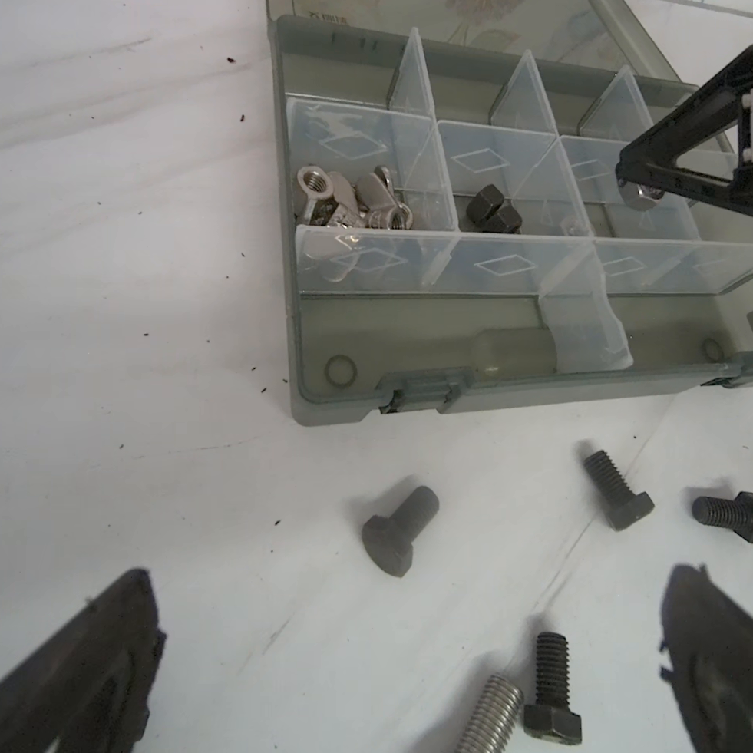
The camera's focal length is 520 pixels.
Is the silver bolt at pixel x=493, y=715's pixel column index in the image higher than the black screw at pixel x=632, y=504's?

no

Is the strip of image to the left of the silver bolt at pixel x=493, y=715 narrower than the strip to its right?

no

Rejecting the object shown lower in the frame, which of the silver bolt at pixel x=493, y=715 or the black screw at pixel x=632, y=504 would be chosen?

the black screw

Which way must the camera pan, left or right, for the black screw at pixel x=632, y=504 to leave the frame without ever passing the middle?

left

